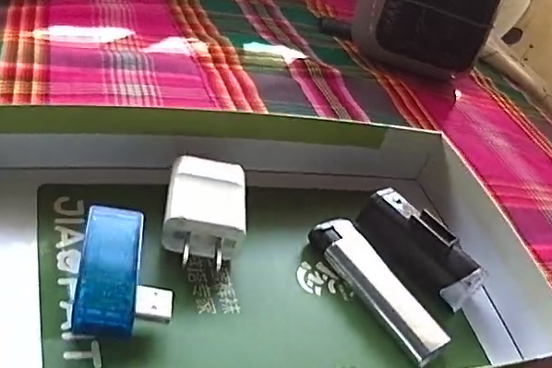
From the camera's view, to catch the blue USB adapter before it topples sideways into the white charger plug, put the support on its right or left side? Right
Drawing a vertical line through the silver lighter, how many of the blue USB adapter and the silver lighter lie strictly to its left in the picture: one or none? One
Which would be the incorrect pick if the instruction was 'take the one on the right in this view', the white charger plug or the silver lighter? The white charger plug
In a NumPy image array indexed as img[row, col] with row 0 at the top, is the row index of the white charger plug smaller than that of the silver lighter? Yes
